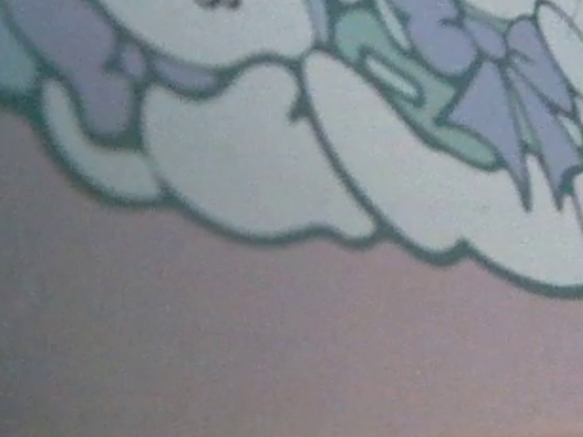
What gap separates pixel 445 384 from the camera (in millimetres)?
41

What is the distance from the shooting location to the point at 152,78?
38 millimetres

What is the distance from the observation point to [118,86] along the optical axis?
0.04 meters

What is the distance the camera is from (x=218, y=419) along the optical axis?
3.3 centimetres

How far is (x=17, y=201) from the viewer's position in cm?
3.2

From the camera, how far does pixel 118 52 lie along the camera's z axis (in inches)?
1.47
